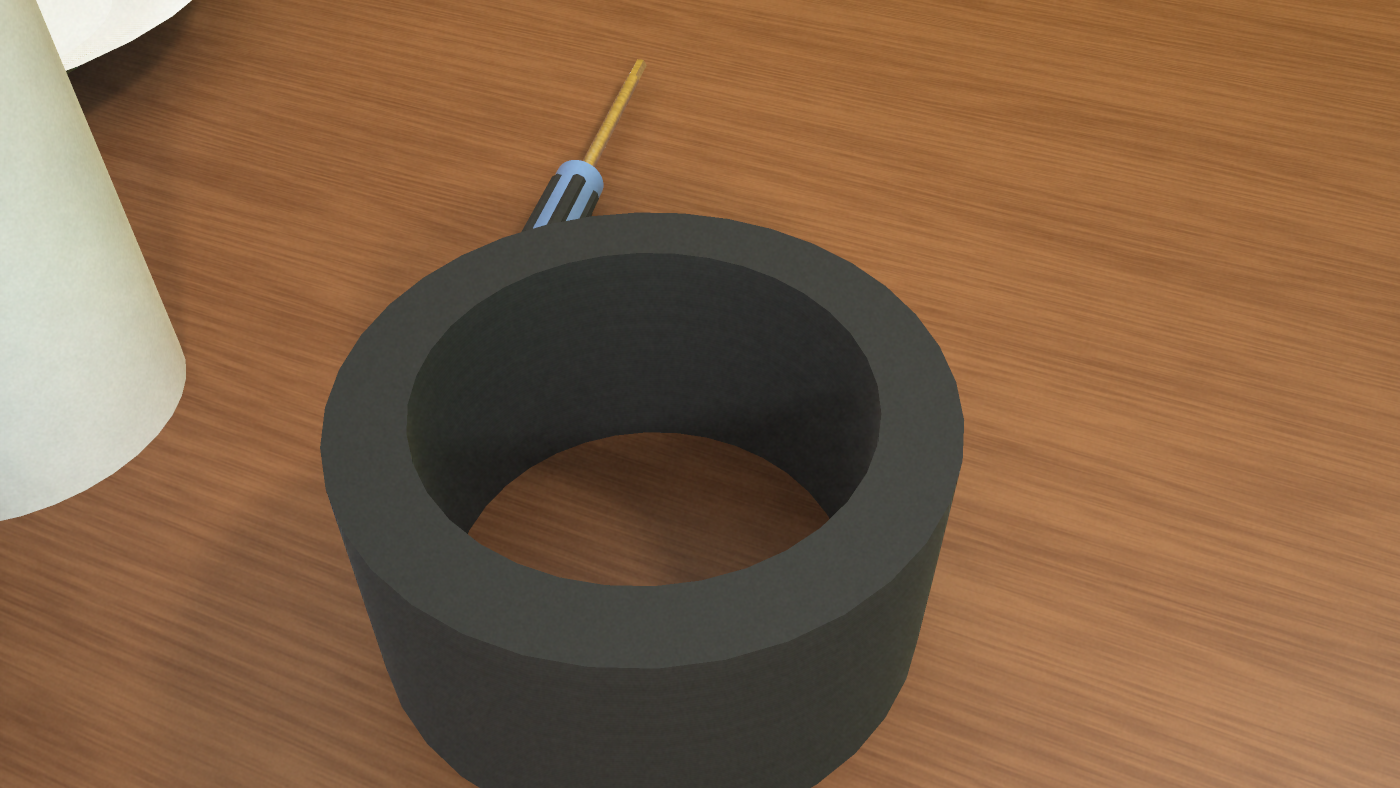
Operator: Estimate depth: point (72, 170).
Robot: 205 millimeters
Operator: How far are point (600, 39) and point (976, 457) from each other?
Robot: 209 millimeters
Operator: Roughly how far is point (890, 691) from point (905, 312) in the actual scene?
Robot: 65 millimeters
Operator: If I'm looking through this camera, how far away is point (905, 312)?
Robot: 197 millimeters
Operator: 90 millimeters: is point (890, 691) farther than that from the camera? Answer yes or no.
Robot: yes
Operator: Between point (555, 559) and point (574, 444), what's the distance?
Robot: 30 millimeters
